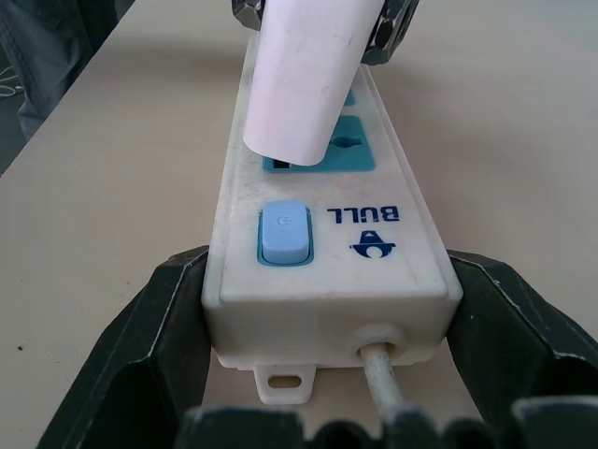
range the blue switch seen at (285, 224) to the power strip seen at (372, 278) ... 2.3 cm
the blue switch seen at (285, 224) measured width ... 1.1 cm
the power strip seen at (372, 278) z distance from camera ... 7.9 cm
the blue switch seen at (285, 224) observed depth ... 8.6 cm
